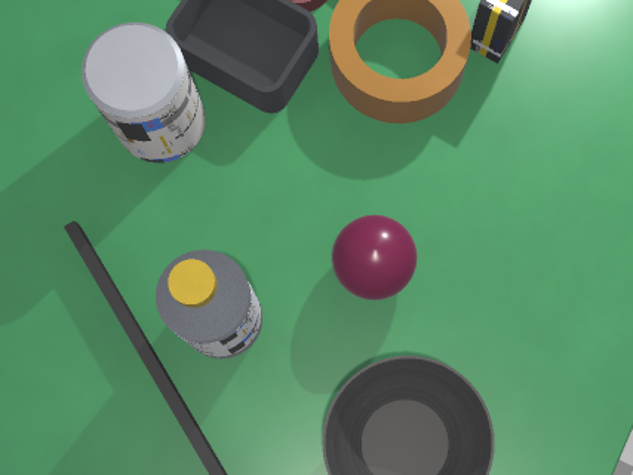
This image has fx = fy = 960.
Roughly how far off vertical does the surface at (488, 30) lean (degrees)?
0

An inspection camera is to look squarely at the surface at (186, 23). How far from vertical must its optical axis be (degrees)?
89

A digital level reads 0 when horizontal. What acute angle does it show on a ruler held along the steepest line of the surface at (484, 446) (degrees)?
70

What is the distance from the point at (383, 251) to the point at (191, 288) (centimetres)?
16

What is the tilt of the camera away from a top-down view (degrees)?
14

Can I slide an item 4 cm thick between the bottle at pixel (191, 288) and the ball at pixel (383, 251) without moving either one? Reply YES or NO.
YES

